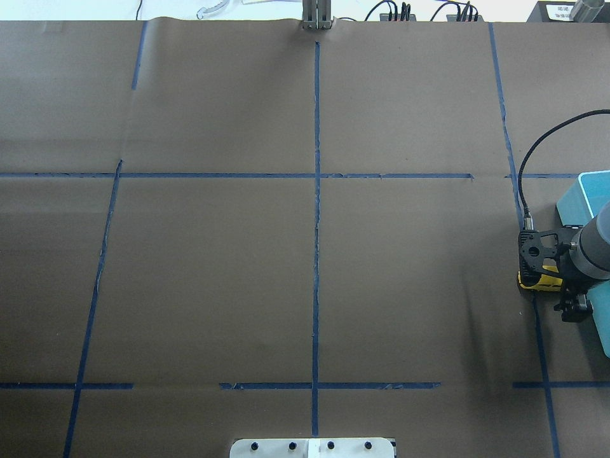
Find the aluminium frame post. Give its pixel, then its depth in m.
(316, 14), 0.990 m
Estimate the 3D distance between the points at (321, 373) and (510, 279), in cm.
38.7
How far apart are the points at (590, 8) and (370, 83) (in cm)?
59.0
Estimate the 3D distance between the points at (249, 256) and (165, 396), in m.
0.276
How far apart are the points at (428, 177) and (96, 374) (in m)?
0.709
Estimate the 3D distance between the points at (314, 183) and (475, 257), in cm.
34.3
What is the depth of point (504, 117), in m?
0.948
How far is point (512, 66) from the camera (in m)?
0.992
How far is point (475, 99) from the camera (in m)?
0.972
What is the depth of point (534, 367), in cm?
76.9
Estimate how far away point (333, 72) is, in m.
0.985
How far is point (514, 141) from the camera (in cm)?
93.0
